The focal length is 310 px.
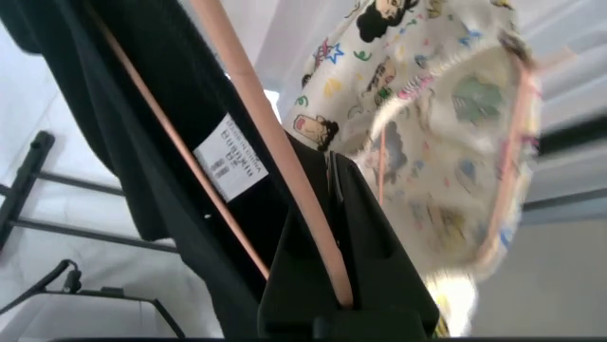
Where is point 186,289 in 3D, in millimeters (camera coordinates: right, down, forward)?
(-368, 388, 986)

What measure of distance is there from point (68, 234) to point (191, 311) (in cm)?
43.4

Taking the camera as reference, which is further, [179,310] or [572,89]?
[179,310]

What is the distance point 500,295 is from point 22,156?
178.9 centimetres

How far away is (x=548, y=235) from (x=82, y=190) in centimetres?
168.3

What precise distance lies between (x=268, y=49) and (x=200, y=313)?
3.138 ft

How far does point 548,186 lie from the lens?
4.020ft

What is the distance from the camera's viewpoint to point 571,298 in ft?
3.48

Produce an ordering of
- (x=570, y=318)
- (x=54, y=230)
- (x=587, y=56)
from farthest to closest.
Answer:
1. (x=570, y=318)
2. (x=54, y=230)
3. (x=587, y=56)

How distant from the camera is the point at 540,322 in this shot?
1109mm

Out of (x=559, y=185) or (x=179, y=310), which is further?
(x=559, y=185)

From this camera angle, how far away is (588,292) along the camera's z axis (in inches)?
40.63

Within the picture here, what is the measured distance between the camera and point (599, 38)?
2.240 ft

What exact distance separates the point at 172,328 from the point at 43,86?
34.03 inches

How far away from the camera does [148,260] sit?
965 mm

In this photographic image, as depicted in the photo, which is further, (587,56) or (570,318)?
(570,318)

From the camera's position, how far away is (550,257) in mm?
1152

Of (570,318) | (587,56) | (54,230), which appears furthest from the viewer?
(570,318)

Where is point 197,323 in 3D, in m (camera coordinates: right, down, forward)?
(-0.328, 0.494, 0.975)

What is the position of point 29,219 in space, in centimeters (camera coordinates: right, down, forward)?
(-78.0, 14.7, 87.3)

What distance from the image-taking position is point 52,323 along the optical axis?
627 mm

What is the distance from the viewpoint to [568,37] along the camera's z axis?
0.69 meters

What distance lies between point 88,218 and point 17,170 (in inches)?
9.37
